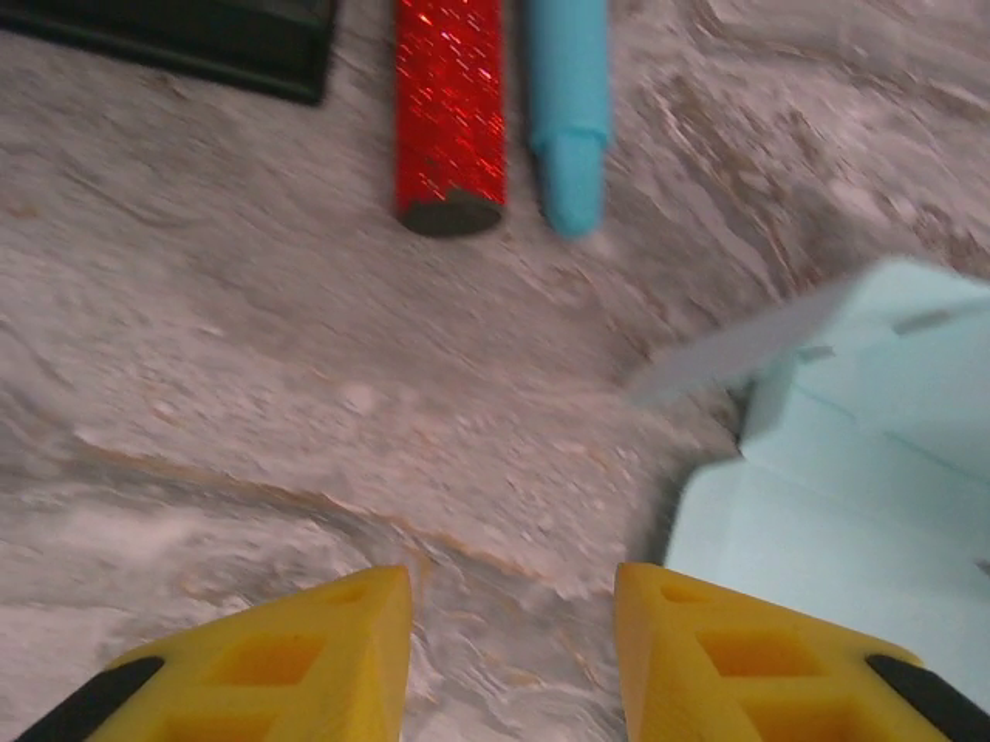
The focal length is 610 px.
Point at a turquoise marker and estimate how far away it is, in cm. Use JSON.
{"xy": [571, 108], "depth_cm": 22.5}
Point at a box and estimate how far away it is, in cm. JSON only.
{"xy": [845, 464], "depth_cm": 27.6}
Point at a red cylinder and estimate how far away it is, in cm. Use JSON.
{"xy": [450, 108], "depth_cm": 20.3}
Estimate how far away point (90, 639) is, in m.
0.179
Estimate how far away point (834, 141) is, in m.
0.305
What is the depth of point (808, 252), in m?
0.288
